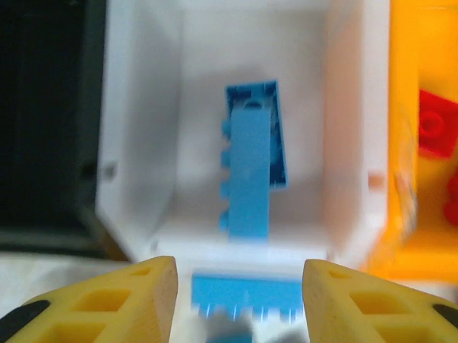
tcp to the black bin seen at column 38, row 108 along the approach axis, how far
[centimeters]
13.9 cm.
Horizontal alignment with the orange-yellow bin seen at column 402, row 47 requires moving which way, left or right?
The orange-yellow bin seen at column 402, row 47? right.
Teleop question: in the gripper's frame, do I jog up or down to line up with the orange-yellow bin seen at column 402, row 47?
To aim directly at the orange-yellow bin seen at column 402, row 47, the end effector must shift, in its own frame, up.
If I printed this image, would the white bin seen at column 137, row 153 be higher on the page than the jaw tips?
Yes.
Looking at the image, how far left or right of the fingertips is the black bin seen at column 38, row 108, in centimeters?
14.6 cm left, approximately.
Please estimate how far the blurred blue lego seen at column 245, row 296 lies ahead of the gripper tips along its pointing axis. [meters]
About 0.049 m.
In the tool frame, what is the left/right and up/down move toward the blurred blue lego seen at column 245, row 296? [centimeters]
Move the gripper 0.3 cm right and 6.9 cm down.
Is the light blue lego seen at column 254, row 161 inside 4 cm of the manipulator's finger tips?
no
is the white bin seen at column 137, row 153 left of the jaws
yes
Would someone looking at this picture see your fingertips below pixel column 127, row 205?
Yes.
